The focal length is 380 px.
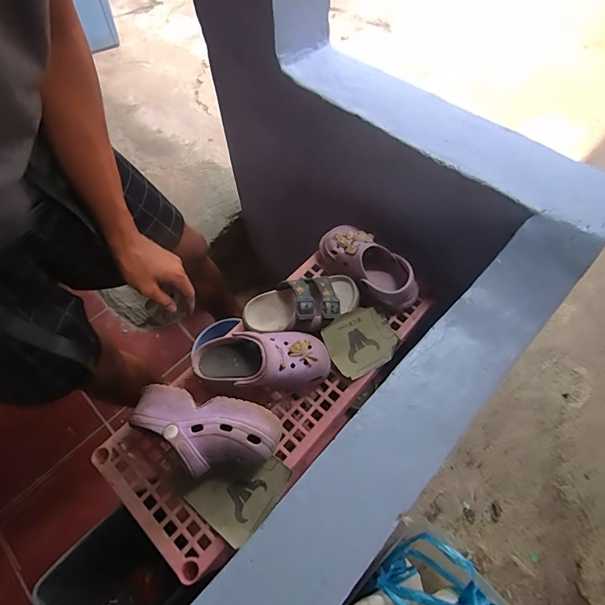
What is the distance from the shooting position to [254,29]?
2.077 ft

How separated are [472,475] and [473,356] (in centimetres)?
38.1

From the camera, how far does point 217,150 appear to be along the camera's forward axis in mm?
1348

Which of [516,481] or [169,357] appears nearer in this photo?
[516,481]

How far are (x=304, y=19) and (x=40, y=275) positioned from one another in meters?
0.568

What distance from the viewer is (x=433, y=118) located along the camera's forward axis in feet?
1.921

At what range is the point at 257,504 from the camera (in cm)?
48.6

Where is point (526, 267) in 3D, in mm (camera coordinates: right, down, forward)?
(279, -43, 471)

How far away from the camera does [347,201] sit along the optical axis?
86.6cm

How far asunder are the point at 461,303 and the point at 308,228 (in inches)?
22.04

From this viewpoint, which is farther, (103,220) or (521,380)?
(521,380)

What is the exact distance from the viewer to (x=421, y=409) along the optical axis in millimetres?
422

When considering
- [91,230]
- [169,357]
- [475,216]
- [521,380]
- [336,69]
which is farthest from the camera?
[169,357]

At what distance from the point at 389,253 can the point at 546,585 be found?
0.608 m

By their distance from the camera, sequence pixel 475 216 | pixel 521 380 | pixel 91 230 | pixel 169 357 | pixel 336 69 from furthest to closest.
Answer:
pixel 169 357 > pixel 521 380 > pixel 336 69 > pixel 475 216 > pixel 91 230

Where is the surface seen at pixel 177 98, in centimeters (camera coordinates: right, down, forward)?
(-53.8, -88.0, 163.1)

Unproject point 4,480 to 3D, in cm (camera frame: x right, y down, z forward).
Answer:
(-78.7, 47.0, 100.1)

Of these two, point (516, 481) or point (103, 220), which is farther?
point (516, 481)

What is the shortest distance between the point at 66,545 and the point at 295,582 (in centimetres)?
85.9

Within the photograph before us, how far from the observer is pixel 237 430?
0.462m

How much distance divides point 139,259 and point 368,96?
43.7 cm

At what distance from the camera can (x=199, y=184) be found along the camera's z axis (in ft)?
4.179

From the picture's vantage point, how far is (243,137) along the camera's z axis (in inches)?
37.18
